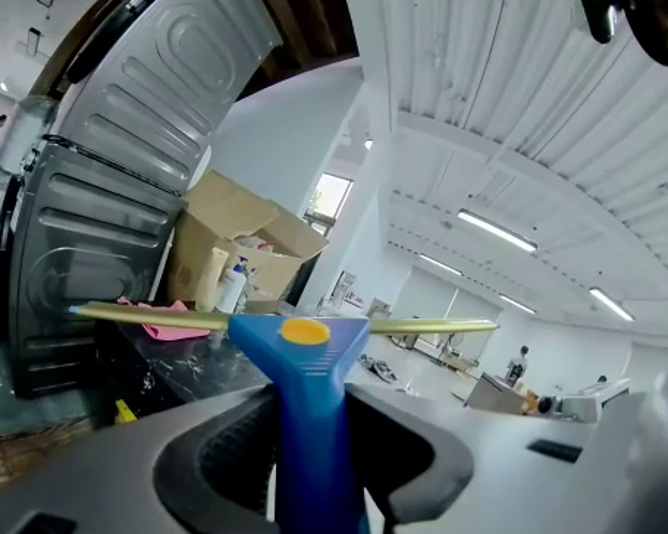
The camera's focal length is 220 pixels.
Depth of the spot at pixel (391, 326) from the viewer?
I'd say 15.3 centimetres.
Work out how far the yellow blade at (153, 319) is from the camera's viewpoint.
Roughly 12.0 centimetres.
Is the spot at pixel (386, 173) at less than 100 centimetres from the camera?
No.
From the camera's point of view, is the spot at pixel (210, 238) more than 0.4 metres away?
Yes.
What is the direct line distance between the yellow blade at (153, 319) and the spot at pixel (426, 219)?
It's about 422.3 centimetres.
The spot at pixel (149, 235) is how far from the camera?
It's roughly 61.7 centimetres from the lens.
